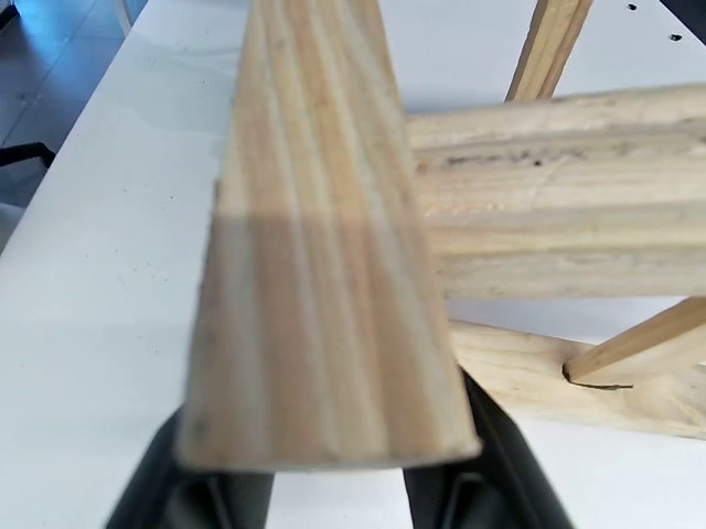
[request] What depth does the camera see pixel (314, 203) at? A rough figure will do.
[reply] Looks like 62 millimeters.
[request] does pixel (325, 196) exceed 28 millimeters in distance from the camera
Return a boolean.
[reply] True
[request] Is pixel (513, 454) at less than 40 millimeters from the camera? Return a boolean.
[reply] False
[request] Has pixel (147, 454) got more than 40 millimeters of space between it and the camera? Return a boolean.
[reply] True
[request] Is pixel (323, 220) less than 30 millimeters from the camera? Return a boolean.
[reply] False
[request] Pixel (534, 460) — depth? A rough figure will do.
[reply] It's roughly 60 millimeters from the lens.
